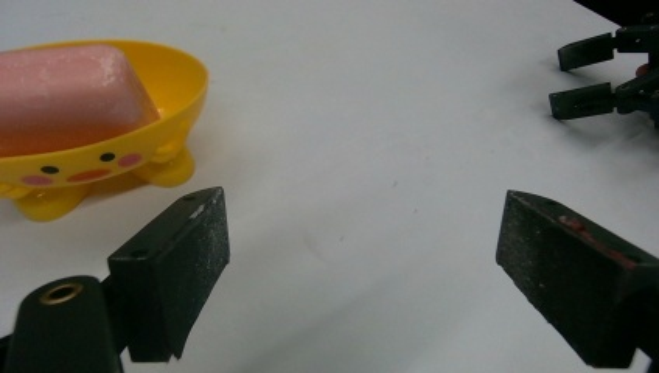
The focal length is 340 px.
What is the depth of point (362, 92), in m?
0.267
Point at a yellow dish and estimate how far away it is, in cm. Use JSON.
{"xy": [146, 151], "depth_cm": 15.7}
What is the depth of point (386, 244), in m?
0.194
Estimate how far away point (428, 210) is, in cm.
21.1
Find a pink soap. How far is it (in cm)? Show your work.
Pixel: (76, 101)
Edges: (72, 47), (80, 145)
Size in pixels = √((80 − 72)² + (145 − 47)²) = 98 px
Physical size ≈ 3.9 cm
Distance from the camera = focal length × physical size / size in pixels = 340 × 3.9 / 98 = 13.5 cm
